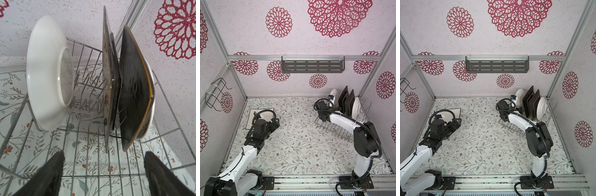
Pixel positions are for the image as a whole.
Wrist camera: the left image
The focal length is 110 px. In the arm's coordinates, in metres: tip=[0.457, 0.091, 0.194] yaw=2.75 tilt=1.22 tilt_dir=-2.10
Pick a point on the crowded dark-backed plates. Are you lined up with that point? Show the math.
Crowded dark-backed plates: at (134, 93)
Going straight down, the gripper lands at: (73, 181)
Offset right in the picture ≈ 0.054 m
Offset up in the picture ≈ 0.093 m
Picture right, in the arm's axes = (cos(yaw), sin(yaw)) = (cos(2.75), sin(2.75)) = (-0.924, 0.382)
Picture up, in the arm's axes = (-sin(yaw), cos(yaw)) = (-0.382, -0.924)
Move = offset right × picture right + offset up × picture up = 0.054 × (-0.924, 0.382) + 0.093 × (-0.382, -0.924) = (-0.085, -0.065) m
Target = tip + move = (0.457, 0.091) + (-0.085, -0.065) = (0.372, 0.026) m
Length of the move = √((-0.085)² + (-0.065)²) = 0.107 m
Lined up (within 0.02 m)? 0.107 ≥ 0.02, so no
